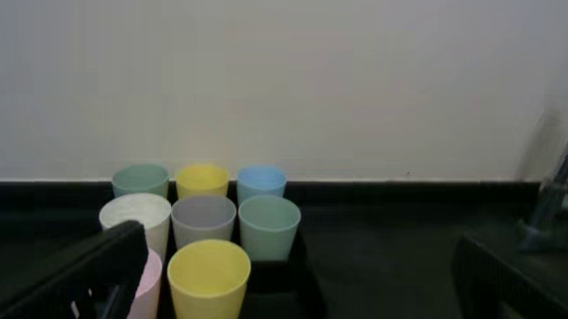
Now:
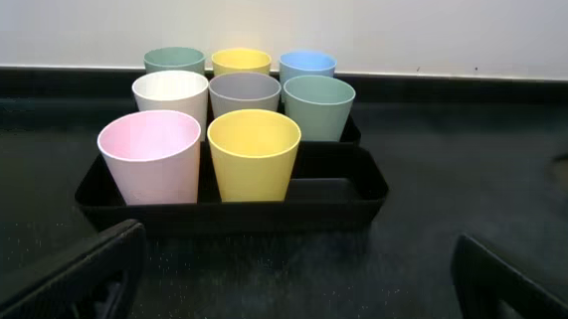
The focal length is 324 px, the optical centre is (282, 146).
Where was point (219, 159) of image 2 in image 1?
[178, 299]
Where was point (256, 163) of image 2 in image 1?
[210, 303]
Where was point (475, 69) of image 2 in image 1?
[408, 173]
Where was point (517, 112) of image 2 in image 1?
[446, 210]
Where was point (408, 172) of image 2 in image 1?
[351, 282]
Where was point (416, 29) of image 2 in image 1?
[354, 145]
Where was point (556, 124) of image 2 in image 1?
[477, 221]
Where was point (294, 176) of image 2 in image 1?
[248, 294]
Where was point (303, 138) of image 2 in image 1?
[255, 262]
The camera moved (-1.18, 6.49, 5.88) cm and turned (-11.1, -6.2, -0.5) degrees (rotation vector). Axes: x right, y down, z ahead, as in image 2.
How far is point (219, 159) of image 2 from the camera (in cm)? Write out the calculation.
Match in image 1: (178, 299)
Lens distortion: small
Corrected for the turn = (178, 299) rotated by (11.1, 6.2, 0.5) degrees = (220, 224)
Parallax in y = 224 - 159 = 65 px
Pixels from centre = 224 - 146 = 78 px
Depth = (focal length * move down - pixels from centre * move ahead) / parallax = (324 * 6.49 - 78 * 5.88) / 65 = (2102.76 - 458.64) / 65 = 1644.12 / 65 = 25.3 cm
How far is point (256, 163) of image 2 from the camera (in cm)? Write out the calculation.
Match in image 1: (210, 303)
Lens distortion: small
Corrected for the turn = (210, 303) rotated by (11.1, 6.2, 0.5) degrees = (249, 229)
Parallax in y = 229 - 163 = 66 px
Pixels from centre = 229 - 146 = 83 px
Depth = (focal length * move down - pixels from centre * move ahead) / parallax = (324 * 6.49 - 83 * 5.88) / 66 = (2102.76 - 488.04) / 66 = 1614.72 / 66 = 24.5 cm
